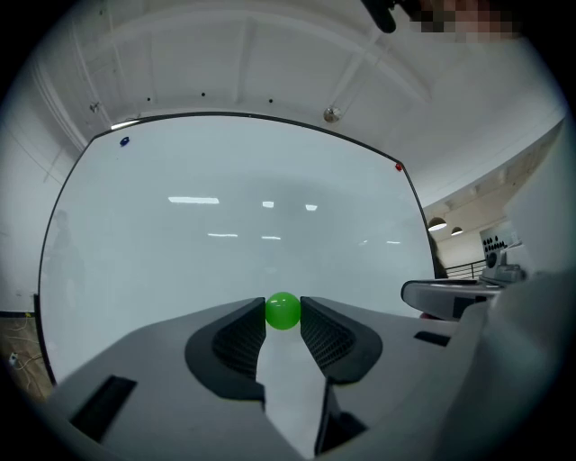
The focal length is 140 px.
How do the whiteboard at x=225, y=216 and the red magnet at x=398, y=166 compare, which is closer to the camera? Of the whiteboard at x=225, y=216 and the red magnet at x=398, y=166, the one in front from the camera's view is the whiteboard.
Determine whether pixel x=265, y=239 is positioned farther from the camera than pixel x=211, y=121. no
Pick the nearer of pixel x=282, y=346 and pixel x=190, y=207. Comparing how far pixel x=282, y=346 and pixel x=190, y=207 are from the camera, the nearer is pixel x=282, y=346.
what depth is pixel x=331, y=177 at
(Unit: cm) From where the picture was taken, pixel x=331, y=177 is about 26.7cm away.
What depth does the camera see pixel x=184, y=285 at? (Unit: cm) The distance from the camera to pixel x=184, y=285 is 14.8cm.
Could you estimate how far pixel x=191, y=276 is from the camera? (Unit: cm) From the look of it, pixel x=191, y=276 is 15.4cm from the camera.
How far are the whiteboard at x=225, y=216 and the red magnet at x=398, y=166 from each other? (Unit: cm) The direct distance between the whiteboard at x=225, y=216 and the red magnet at x=398, y=166 works out to 55.5cm.
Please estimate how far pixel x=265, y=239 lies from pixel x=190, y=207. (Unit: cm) The actual distance between pixel x=265, y=239 and pixel x=190, y=207 is close to 12.6cm.
